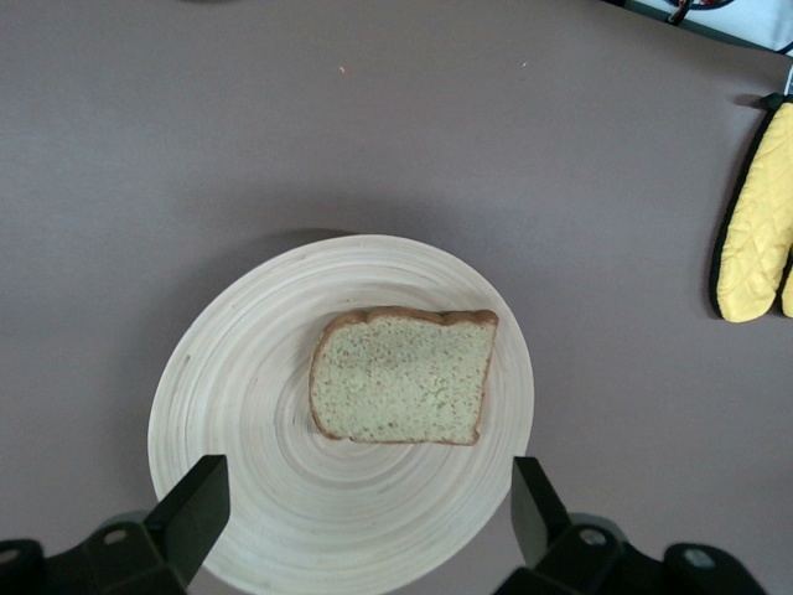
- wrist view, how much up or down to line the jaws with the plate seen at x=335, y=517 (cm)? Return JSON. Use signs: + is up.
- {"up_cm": -14.1}
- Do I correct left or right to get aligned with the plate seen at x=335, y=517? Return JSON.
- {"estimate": "left"}
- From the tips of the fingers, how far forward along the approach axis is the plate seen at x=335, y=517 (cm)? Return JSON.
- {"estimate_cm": 23.1}
